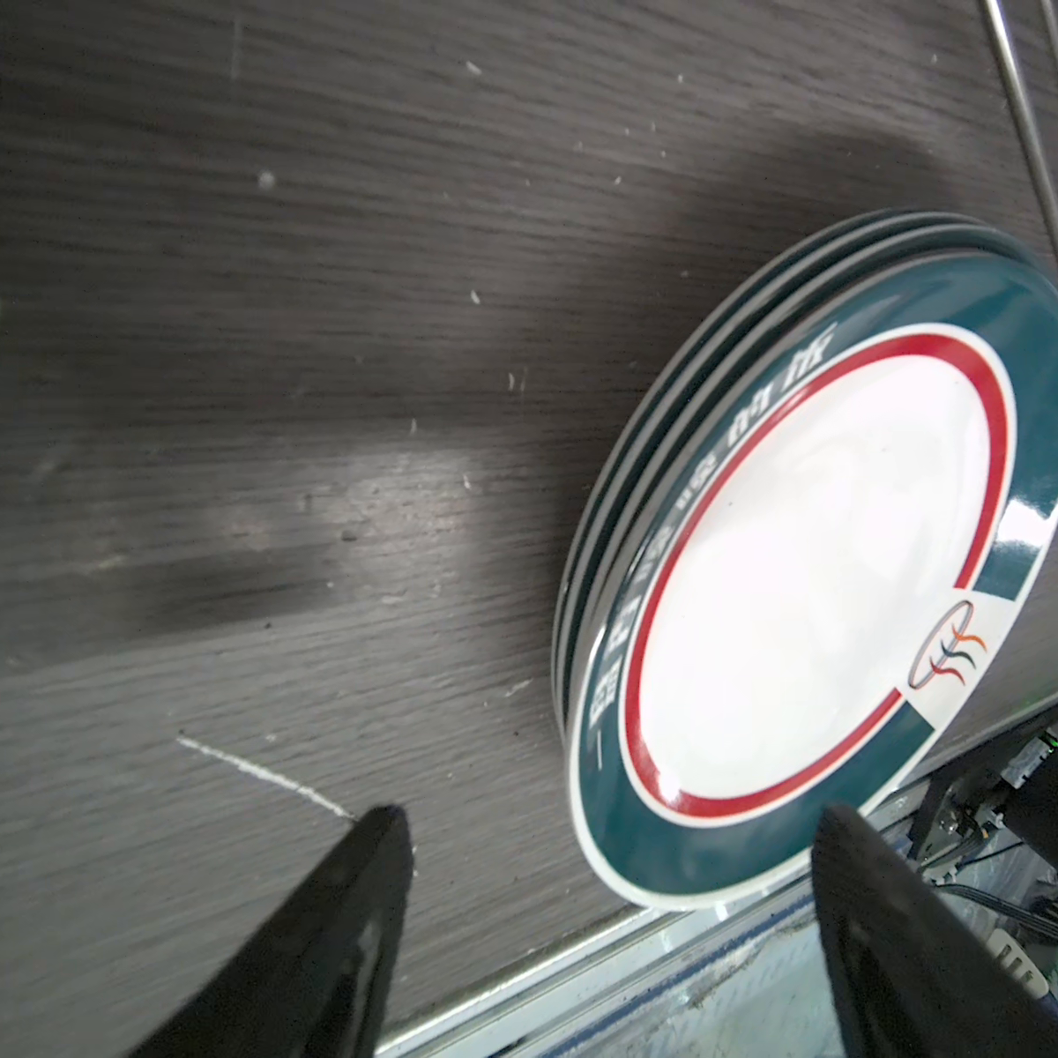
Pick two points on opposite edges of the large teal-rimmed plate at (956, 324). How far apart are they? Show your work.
Physical size ≈ 16.9 cm
Edge pixels: (661, 905), (993, 254)
Size in the image = √((993 - 661)² + (905 - 254)²) = 731 px
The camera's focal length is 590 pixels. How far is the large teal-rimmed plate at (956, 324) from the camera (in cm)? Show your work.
Depth = focal length · physical size / size in the image = 590 · 16.9 / 731 = 13.6 cm
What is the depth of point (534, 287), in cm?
11.7
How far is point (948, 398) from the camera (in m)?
0.162
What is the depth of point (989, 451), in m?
0.178
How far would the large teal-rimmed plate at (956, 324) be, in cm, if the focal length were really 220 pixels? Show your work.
Depth = focal length · physical size / size in the image = 220 · 16.9 / 731 = 5.1 cm
